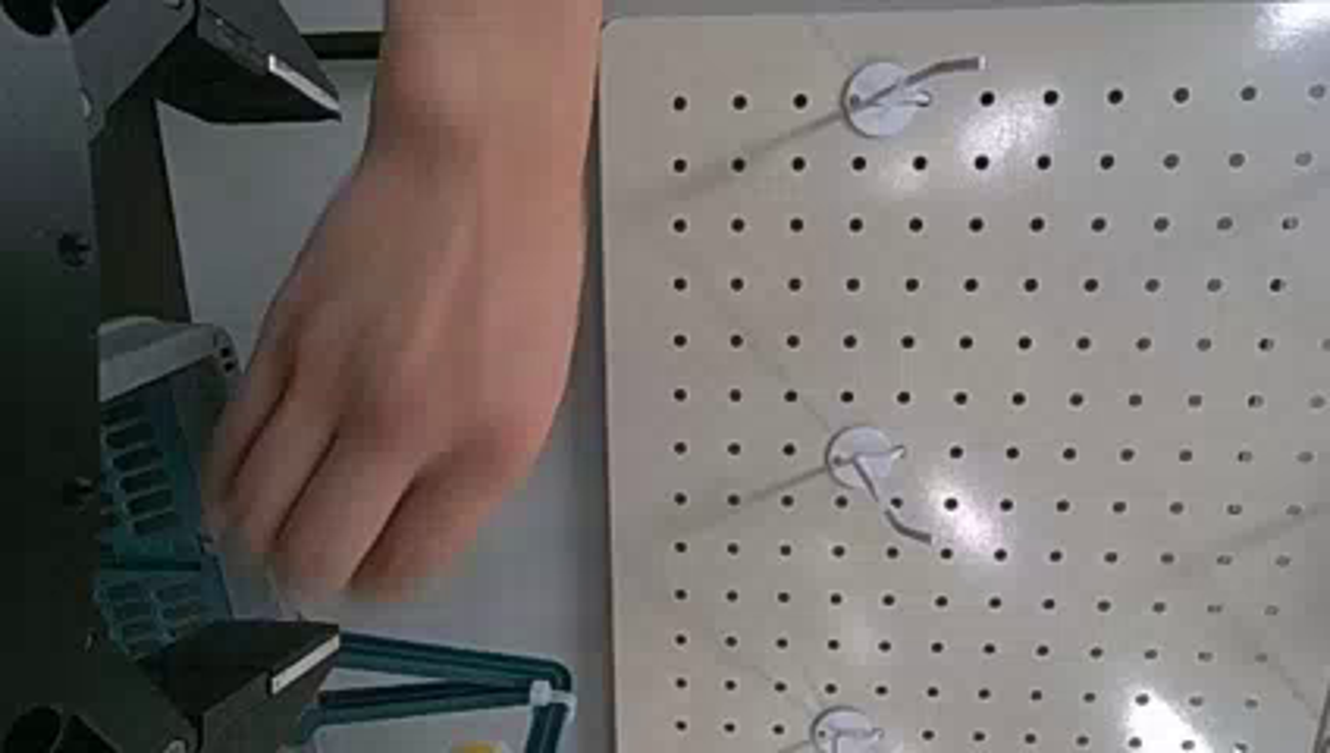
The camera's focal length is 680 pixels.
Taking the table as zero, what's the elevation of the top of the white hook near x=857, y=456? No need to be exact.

Measured up from the table, the highest point of the white hook near x=857, y=456 is at 64 millimeters.

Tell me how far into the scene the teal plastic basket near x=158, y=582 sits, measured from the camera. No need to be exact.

Measured from the camera, the teal plastic basket near x=158, y=582 is 257 millimeters away.

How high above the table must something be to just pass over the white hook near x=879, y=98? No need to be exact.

Measured up from the table, the highest point of the white hook near x=879, y=98 is at 42 millimeters.

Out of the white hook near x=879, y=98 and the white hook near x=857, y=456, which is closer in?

Between the white hook near x=857, y=456 and the white hook near x=879, y=98, the nearer to the camera turns out to be the white hook near x=879, y=98.

